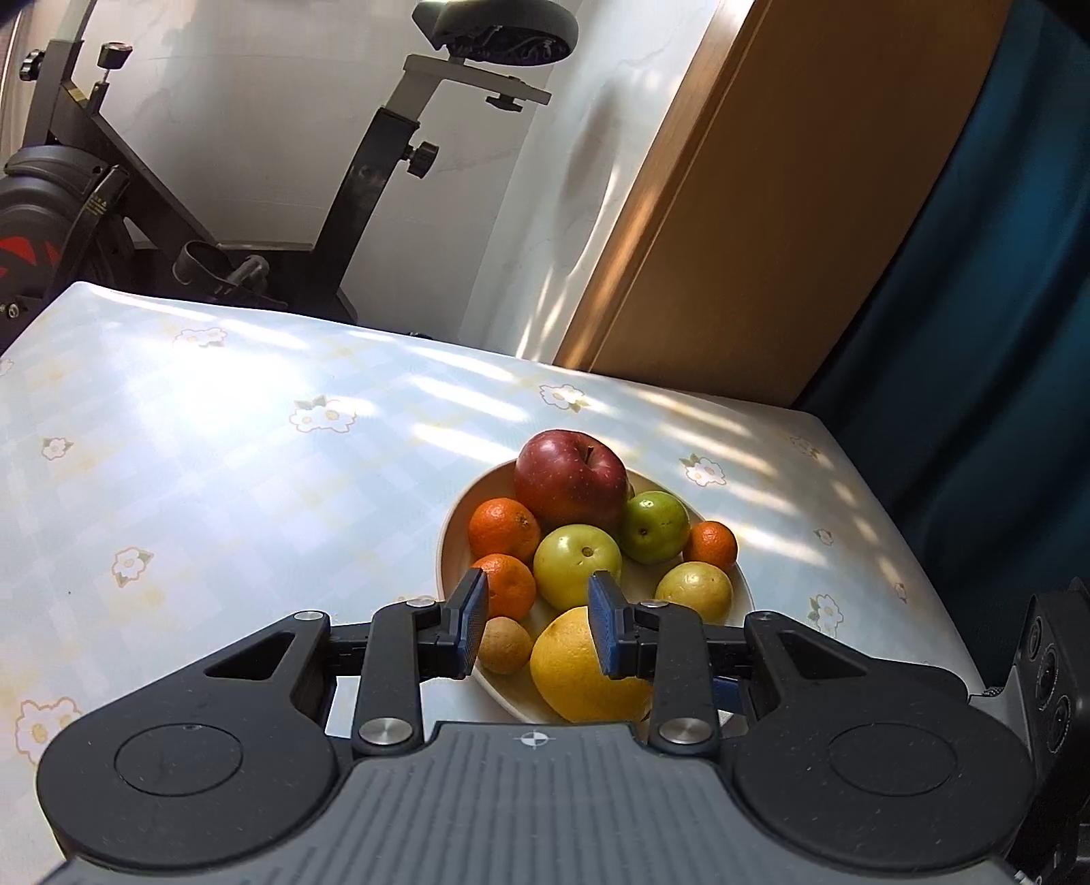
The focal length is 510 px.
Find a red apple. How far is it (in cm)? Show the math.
Pixel: (569, 477)
Edges: (514, 476), (627, 481)
Size in pixels = √((627 - 514)² + (481 - 476)²) = 113 px
Real size ≈ 6.5 cm
Distance from the camera = focal length × real size / size in pixels = 510 × 6.5 / 113 = 29.3 cm
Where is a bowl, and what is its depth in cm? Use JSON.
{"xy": [516, 692], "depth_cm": 22.3}
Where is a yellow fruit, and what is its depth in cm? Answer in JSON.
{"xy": [698, 585], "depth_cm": 26.7}
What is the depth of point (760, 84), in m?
0.313
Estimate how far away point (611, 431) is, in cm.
42.2
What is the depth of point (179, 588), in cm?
20.3
